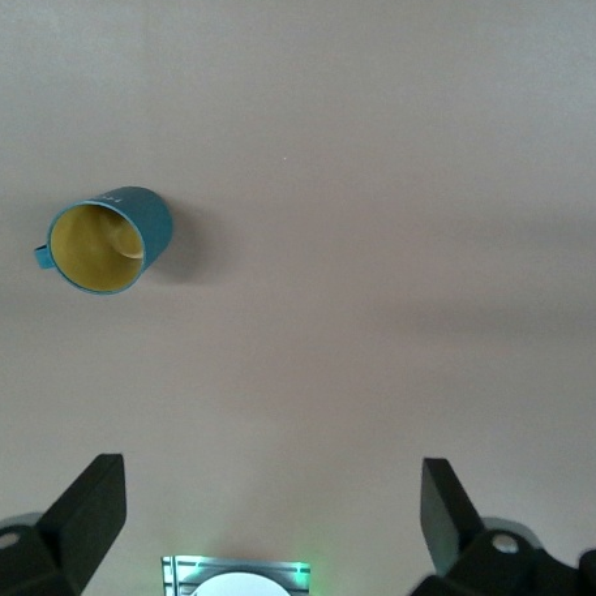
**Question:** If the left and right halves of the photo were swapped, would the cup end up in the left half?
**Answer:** No.

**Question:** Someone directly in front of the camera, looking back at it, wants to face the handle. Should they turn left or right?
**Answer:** Right.

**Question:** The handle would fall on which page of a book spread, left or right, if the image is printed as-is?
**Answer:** Left.

